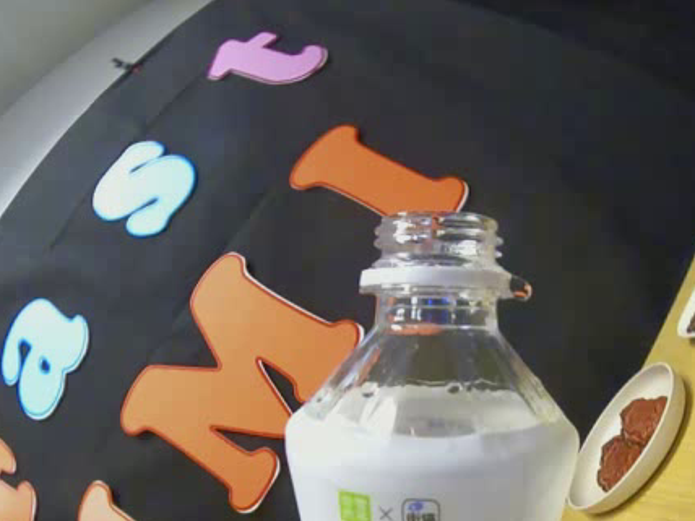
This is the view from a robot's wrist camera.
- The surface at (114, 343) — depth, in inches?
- 33.3 inches
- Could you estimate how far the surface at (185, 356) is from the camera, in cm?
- 79.9 centimeters
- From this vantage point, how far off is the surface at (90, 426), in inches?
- 31.0 inches
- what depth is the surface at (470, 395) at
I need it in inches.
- 3.4 inches
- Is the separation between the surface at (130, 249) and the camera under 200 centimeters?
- yes
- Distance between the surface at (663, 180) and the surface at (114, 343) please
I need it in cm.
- 100.0 centimeters
